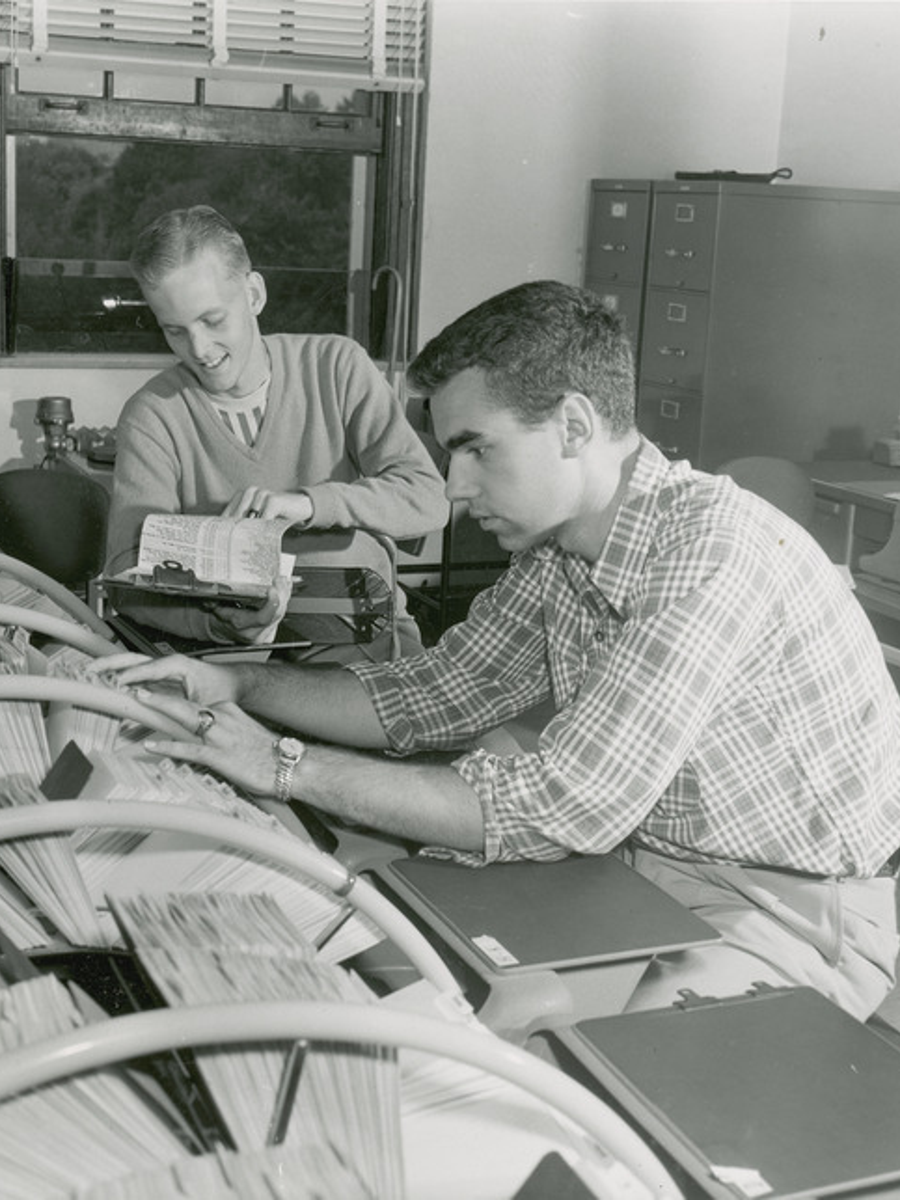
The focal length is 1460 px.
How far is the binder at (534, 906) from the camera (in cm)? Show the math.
Opposite edges: (391, 864), (717, 936)
Physical span ≈ 29.1 cm
Span in the image = √((717 - 391)² + (936 - 864)²) = 334 px
Depth = focal length × physical span / span in the image = 1460 × 29.1 / 334 = 127.2 cm
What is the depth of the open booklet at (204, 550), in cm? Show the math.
Opposite edges: (138, 547), (292, 560)
Physical span ≈ 23.0 cm
Span in the image = √((292 - 138)² + (560 - 547)²) = 155 px
Depth = focal length × physical span / span in the image = 1460 × 23.0 / 155 = 216.6 cm
